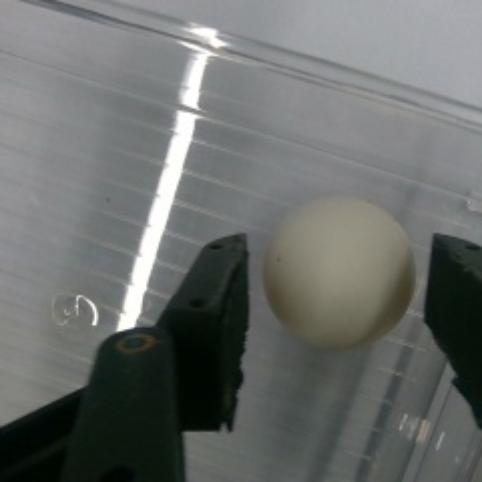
> Not the length, the width: how wide is the white egg?
~0.034 m
> What's the range from the camera to the white egg?
~0.091 m
